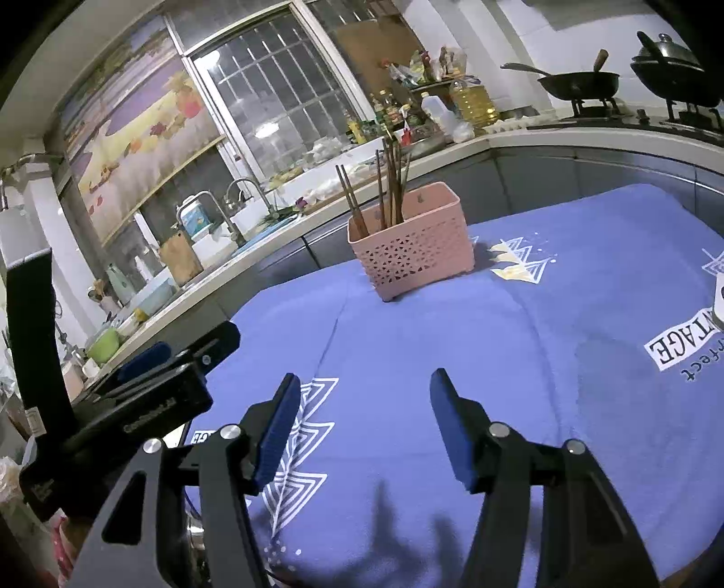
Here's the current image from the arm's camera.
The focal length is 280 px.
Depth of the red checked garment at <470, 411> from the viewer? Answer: Red checked garment not found.
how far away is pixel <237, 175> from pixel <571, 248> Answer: 146.9 cm.
